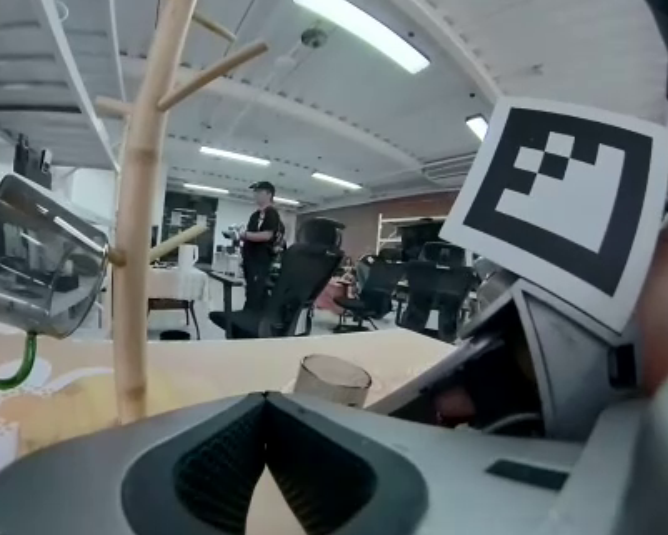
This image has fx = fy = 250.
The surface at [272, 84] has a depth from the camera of 8.3 feet.
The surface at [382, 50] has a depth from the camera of 5.4 feet.
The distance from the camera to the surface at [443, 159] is 14.0 feet.
